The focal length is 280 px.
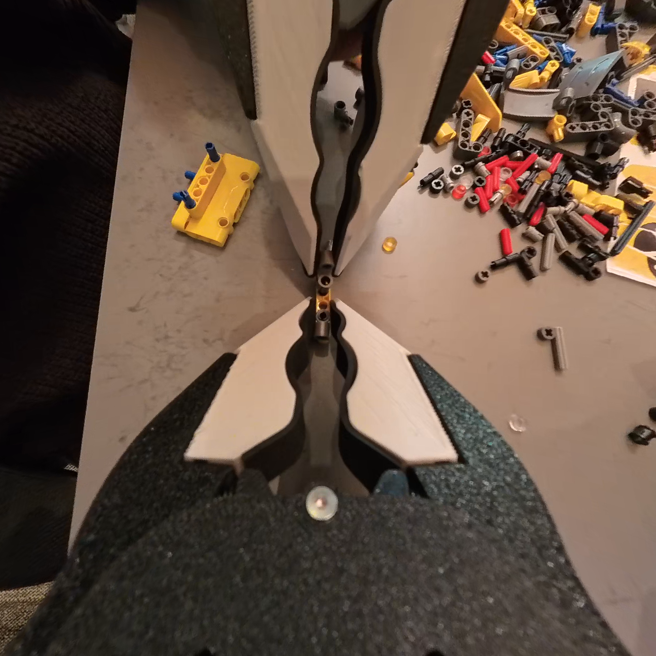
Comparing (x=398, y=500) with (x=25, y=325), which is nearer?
(x=398, y=500)

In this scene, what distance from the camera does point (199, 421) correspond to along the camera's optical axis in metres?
0.07

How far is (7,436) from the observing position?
20.1 cm

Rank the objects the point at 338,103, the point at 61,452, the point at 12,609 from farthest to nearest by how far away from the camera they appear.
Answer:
the point at 12,609 > the point at 61,452 > the point at 338,103

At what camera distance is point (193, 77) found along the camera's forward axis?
0.19 m

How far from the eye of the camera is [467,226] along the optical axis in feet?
0.55

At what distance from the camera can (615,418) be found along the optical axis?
5.69 inches

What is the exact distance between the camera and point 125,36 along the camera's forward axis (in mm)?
201

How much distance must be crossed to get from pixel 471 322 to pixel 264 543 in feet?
0.48

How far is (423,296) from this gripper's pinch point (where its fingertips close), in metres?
0.06

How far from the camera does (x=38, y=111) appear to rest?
0.470 feet

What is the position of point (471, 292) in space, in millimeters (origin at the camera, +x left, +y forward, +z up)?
(-83, 159, 20)

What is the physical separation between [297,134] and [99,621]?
0.413 ft

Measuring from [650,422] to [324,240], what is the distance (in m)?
0.20

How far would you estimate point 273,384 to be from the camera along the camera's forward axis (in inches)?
3.27

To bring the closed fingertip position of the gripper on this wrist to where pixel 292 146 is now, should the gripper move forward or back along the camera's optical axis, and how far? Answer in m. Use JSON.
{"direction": "back", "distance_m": 0.054}

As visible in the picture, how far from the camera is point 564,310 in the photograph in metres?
0.16

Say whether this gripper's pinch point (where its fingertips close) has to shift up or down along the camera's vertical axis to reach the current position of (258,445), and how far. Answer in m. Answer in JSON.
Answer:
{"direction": "down", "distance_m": 0.042}

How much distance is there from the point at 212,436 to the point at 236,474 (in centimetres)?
1.2

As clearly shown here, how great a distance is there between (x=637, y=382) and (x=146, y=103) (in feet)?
1.12

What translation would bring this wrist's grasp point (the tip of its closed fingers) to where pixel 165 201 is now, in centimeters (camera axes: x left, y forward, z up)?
(9.9, 1.6, 6.3)

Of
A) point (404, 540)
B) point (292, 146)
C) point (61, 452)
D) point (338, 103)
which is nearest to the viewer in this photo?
point (404, 540)

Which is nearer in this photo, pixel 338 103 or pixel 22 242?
pixel 22 242

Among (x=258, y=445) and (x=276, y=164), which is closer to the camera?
(x=258, y=445)

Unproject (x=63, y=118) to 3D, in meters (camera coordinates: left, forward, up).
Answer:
(0.149, 0.155, 0.118)

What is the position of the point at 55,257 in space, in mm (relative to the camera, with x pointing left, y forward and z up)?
(154, 156, 40)

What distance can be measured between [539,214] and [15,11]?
29.9 cm
